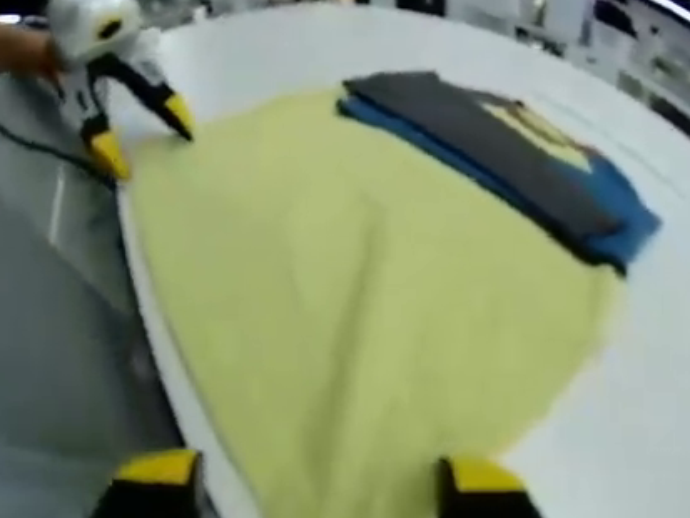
<question>Quick one: depth of the spot at 151,346 in mm?</question>
<answer>157mm</answer>
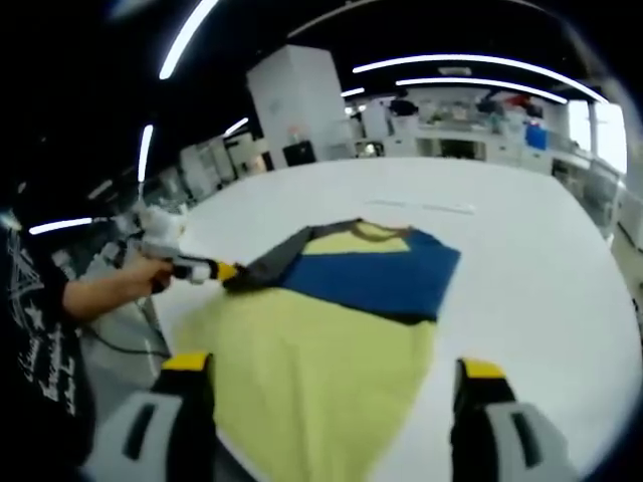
<question>Quick one: depth of the spot at 233,128 in mm?</question>
<answer>4089mm</answer>
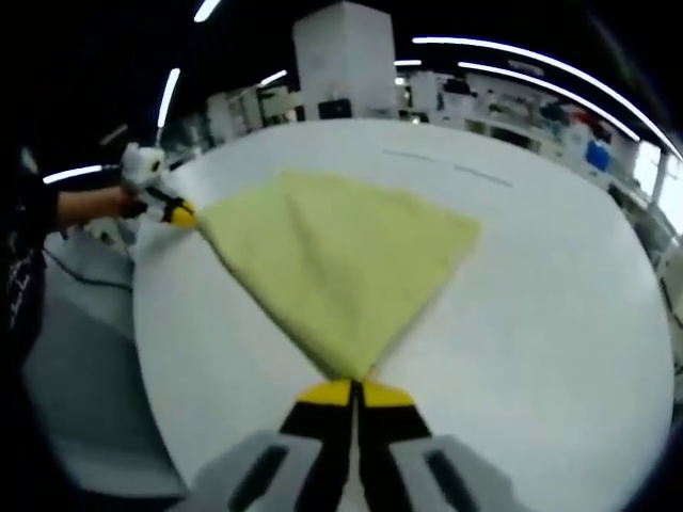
<question>Quick one: depth of the spot at 454,386 in mm?</question>
<answer>109mm</answer>
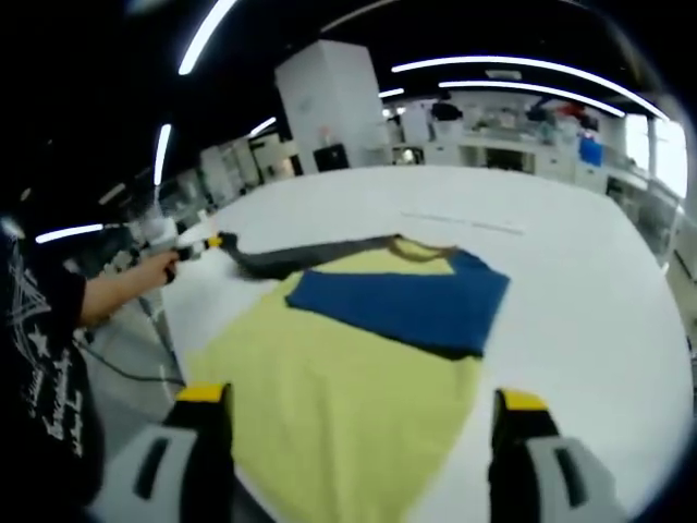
<question>Quick one: depth of the spot at 525,146 in mm?</question>
<answer>1457mm</answer>
